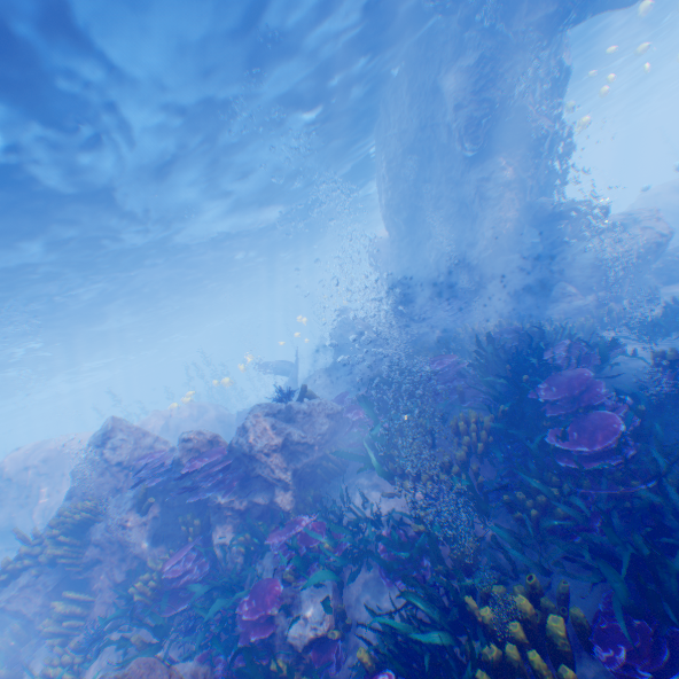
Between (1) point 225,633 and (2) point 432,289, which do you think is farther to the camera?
(2) point 432,289

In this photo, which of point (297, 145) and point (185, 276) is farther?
point (185, 276)

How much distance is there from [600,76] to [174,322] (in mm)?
45120

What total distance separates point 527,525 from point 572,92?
36155 mm

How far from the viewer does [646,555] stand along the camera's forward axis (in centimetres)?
392

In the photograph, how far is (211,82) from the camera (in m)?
11.5

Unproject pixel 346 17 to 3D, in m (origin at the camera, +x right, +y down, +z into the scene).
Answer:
(0.24, -9.94, 11.59)

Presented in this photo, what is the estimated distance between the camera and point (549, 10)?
11288 millimetres

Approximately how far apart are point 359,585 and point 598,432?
4568mm

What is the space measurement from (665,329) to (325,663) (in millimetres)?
11672

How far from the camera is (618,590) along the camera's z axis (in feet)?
12.5

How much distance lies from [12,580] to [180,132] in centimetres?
1385

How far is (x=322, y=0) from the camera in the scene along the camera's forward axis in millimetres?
10601

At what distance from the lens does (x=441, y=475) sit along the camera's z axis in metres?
6.51

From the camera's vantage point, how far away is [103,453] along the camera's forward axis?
34.2 ft

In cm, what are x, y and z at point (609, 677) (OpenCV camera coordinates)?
(268, 336, 356)

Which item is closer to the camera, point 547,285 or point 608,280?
point 608,280

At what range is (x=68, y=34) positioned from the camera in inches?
329

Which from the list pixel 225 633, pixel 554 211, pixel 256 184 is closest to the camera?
pixel 225 633

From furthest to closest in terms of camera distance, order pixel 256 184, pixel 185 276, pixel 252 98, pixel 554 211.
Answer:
pixel 185 276
pixel 256 184
pixel 554 211
pixel 252 98

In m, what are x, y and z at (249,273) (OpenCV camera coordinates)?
(-8.89, -6.47, 36.47)

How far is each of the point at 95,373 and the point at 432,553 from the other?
183 ft

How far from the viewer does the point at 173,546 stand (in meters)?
8.47
